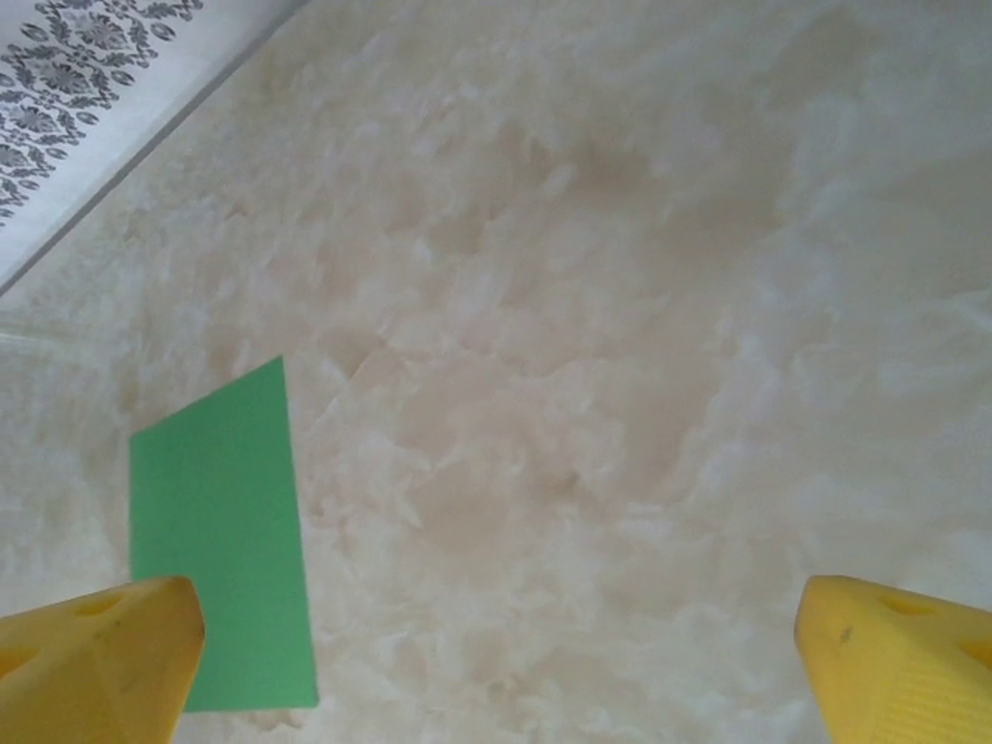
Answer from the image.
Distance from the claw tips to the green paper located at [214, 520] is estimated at 34.8 centimeters.
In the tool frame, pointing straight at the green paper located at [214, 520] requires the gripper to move down.
